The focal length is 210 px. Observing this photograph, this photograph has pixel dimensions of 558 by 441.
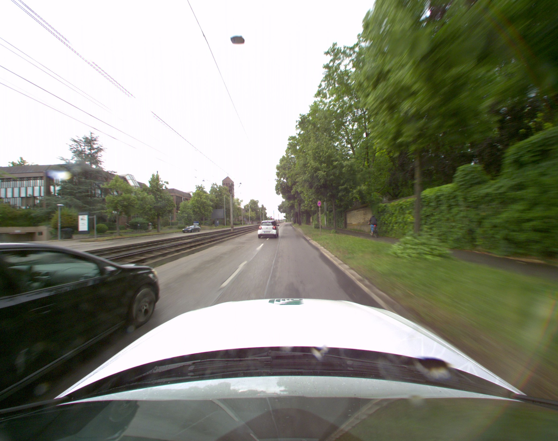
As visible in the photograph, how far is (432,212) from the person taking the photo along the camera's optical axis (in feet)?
33.8

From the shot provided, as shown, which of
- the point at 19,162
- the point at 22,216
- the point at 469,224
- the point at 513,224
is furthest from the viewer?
the point at 19,162

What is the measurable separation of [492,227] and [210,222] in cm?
7315

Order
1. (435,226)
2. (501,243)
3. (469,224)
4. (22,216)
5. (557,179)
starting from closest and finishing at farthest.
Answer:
1. (557,179)
2. (501,243)
3. (469,224)
4. (435,226)
5. (22,216)

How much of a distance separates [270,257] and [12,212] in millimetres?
44448

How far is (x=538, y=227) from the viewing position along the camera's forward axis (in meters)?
5.66

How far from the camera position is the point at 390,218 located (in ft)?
47.2

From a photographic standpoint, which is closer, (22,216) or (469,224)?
(469,224)

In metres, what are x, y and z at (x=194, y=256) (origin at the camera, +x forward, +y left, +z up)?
(9.49, 4.03, -1.68)

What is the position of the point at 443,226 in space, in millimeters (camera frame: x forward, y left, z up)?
(9580, -7353, -347)

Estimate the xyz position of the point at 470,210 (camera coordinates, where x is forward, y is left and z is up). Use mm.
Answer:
(7800, -7023, 329)

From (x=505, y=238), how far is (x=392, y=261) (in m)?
4.08

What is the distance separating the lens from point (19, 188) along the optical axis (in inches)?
1458

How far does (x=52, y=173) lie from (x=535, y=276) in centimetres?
4831

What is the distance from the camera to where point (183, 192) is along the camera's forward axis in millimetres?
68960

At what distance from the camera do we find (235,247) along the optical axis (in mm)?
12362

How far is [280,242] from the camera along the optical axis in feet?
48.0

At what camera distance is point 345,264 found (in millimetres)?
6542

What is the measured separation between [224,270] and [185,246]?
353 inches

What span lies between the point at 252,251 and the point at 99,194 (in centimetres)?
3782

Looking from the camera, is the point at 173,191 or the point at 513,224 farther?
the point at 173,191

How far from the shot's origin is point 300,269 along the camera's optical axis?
653 cm

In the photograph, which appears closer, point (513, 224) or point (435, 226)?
point (513, 224)
